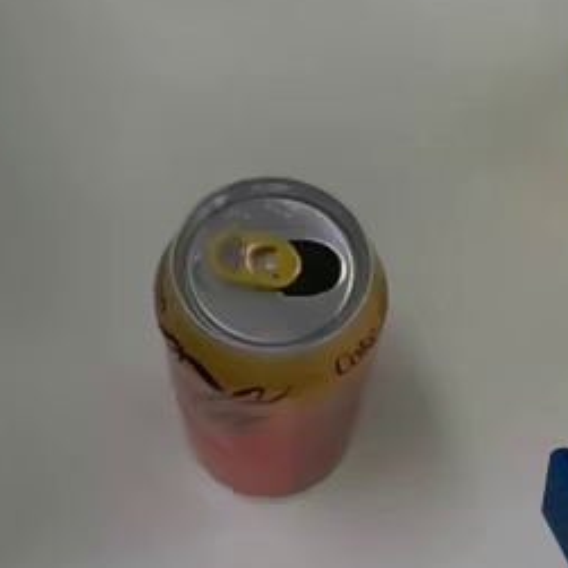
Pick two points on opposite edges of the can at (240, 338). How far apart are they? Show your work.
Real span: about 5.9 cm
Endpoints: (164, 338), (379, 338)
Span in pixels = 379 - 164 = 215 px
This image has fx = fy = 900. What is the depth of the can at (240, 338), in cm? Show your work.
Distance = focal length * real span / span in pixels = 900 * 5.9 / 215 = 24.7 cm
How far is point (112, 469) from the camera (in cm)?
33.9
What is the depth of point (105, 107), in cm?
43.5
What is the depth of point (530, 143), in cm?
42.1
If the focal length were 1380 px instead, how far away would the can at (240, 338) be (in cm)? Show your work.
Distance = focal length * real span / span in pixels = 1380 * 5.9 / 215 = 37.9 cm
